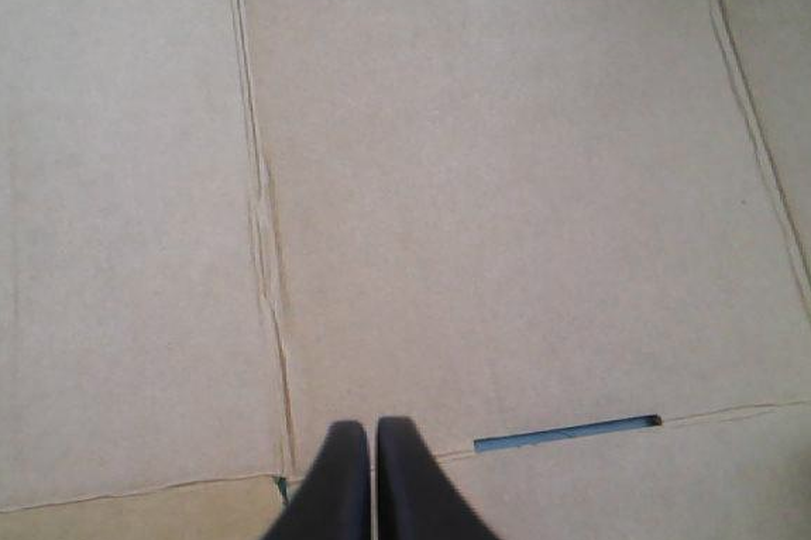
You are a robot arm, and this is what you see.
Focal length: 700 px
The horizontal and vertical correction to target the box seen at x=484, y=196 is 43 mm right and 13 mm up.
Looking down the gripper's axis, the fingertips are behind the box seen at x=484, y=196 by 148 mm.
